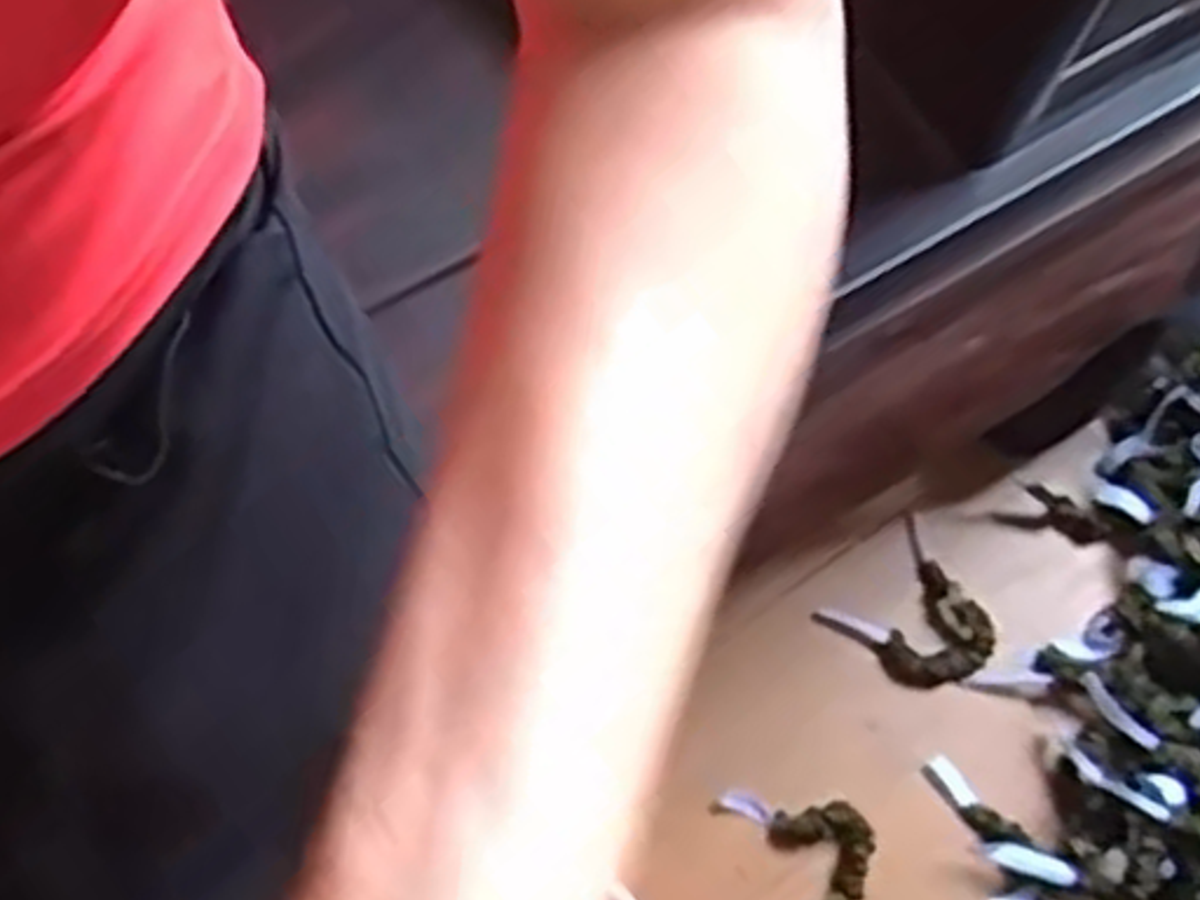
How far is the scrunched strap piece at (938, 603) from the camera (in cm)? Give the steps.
Edge pixels: (812, 614), (996, 644)
True size ~ 11.9 cm
Size in pixels = sqrt((996 - 812)**2 + (644 - 614)**2) = 186 px
Focal length ~ 1470 px
Distance = focal length * true size / size in pixels = 1470 * 11.9 / 186 = 94.0 cm
